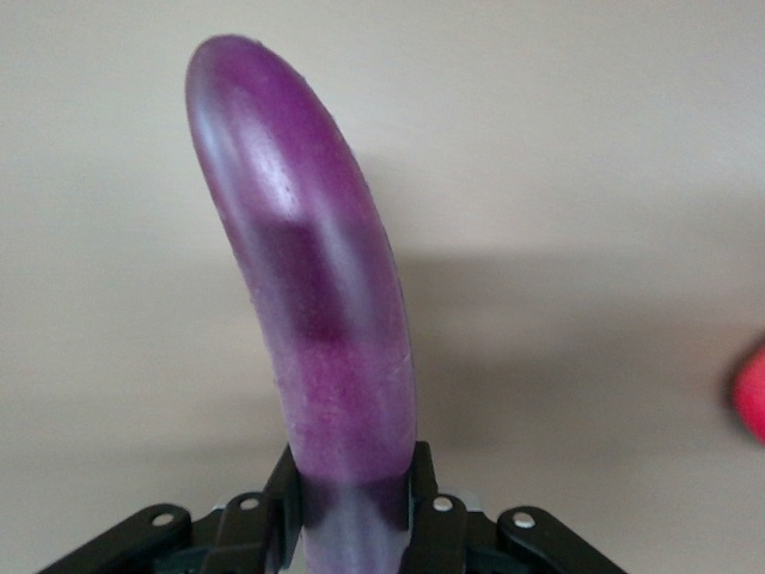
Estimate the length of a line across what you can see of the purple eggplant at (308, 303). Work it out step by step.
True size ≈ 3.2 cm
Edges: (259, 317), (396, 280)
Size in the image = √((396 − 259)² + (317 − 280)²) = 142 px
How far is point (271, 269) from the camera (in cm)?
9.5
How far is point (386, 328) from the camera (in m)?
0.105
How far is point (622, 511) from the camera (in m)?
0.271
